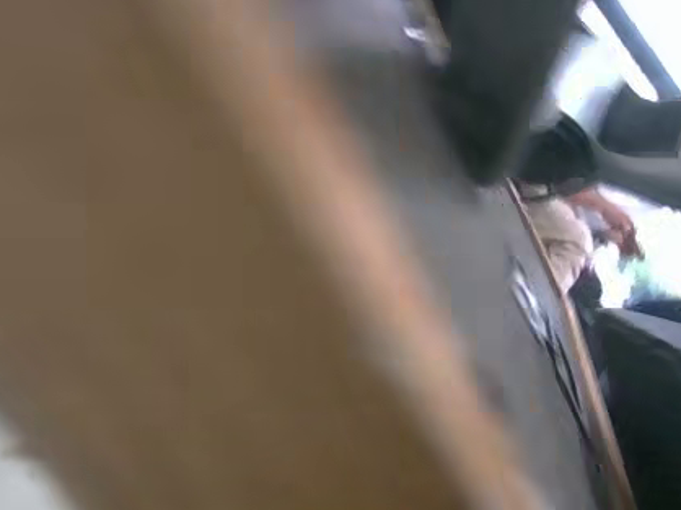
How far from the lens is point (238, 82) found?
44 mm

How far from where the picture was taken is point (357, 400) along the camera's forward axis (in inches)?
1.86

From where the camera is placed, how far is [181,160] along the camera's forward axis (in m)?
0.043

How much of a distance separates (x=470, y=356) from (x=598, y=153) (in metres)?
0.361

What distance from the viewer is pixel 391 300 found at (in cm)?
4.7

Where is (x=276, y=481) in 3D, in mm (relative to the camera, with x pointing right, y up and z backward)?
(-5, -18, -51)

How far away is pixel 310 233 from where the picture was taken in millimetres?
45

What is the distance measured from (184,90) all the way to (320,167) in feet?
0.035

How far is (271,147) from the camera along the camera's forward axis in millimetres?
44

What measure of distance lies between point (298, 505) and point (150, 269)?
0.023 m

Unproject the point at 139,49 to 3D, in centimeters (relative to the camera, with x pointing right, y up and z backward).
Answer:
(-1.3, 1.3, -4.2)

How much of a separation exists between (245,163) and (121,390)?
0.74 inches

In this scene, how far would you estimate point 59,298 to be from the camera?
45 mm

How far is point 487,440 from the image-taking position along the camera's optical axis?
50mm

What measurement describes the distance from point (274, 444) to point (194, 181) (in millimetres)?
21

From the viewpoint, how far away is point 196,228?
4.2cm

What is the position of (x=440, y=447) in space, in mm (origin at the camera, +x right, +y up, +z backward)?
(8, -14, -47)

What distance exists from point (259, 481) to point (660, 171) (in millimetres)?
369
